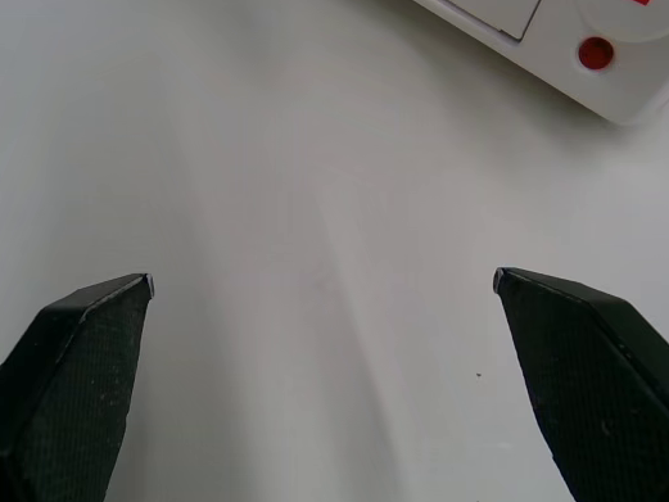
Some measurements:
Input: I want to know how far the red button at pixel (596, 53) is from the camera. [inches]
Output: 7.3 in
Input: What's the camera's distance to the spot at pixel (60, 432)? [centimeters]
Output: 6.1 cm
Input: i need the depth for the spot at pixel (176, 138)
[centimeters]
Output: 21.8 cm
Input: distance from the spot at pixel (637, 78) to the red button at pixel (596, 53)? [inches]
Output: 0.7 in
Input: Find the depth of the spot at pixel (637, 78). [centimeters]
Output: 18.8 cm
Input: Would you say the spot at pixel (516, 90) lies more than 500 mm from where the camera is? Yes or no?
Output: no
